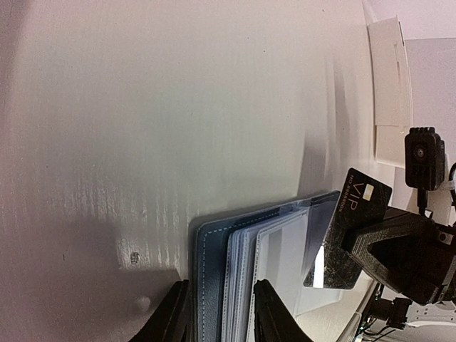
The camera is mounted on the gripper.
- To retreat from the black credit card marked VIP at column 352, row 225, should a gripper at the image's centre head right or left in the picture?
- Left.
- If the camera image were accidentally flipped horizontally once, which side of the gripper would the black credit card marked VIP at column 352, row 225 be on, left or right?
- Left.
